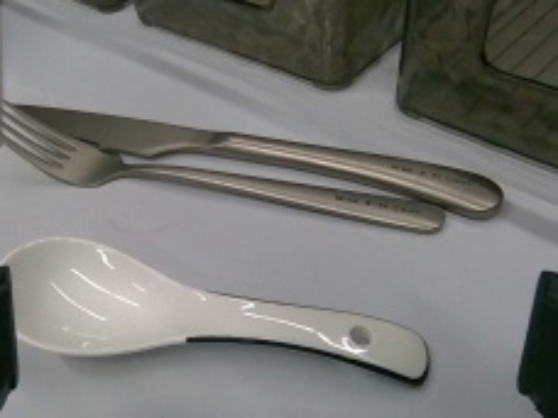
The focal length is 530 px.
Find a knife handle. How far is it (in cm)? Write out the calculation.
Location: (449, 187)
Edges: (223, 134), (501, 202)
Size in pixels = sqrt((501 - 223)^2 + (202 - 134)^2) = 286 px
True size: about 10.9 cm
Distance = focal length * true size / size in pixels = 530 * 10.9 / 286 = 20.2 cm
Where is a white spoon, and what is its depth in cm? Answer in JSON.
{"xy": [99, 306], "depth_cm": 17.6}
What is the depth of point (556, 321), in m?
0.078
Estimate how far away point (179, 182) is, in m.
0.218
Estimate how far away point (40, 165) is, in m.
0.240
